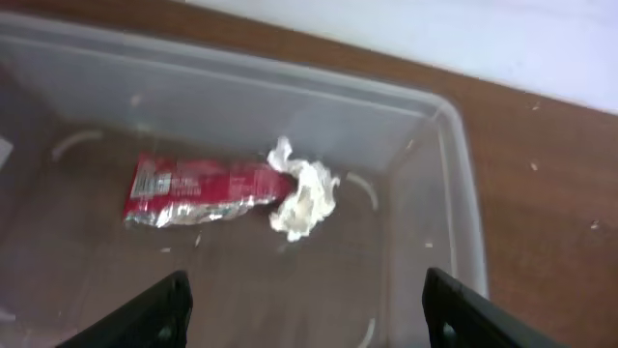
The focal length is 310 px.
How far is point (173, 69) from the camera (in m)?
0.216
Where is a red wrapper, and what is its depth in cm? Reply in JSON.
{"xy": [198, 188], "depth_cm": 23.9}
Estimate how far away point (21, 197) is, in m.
0.238
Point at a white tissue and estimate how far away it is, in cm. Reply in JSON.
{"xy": [304, 197], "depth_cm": 24.5}
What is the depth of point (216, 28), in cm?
33.9
